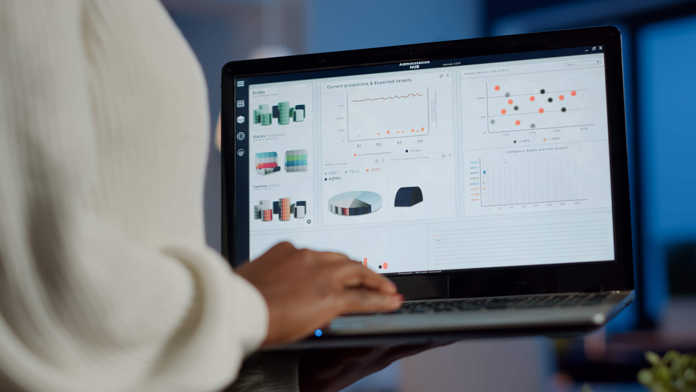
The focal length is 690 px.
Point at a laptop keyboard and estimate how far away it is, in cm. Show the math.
Location: (504, 303)
Opposite edges: (389, 312), (608, 295)
Span in the image = √((608 - 389)² + (312 - 295)²) = 220 px
Physical span ≈ 18.5 cm
Distance from the camera = focal length · physical span / span in the image = 690 · 18.5 / 220 = 58.0 cm
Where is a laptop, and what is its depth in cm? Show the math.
Location: (442, 180)
Opposite edges: (222, 146), (628, 205)
Span in the image = √((628 - 222)² + (205 - 146)²) = 410 px
Physical span ≈ 39.0 cm
Distance from the camera = focal length · physical span / span in the image = 690 · 39.0 / 410 = 65.6 cm
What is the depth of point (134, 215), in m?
0.45
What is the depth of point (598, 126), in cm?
64.1
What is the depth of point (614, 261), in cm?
62.7
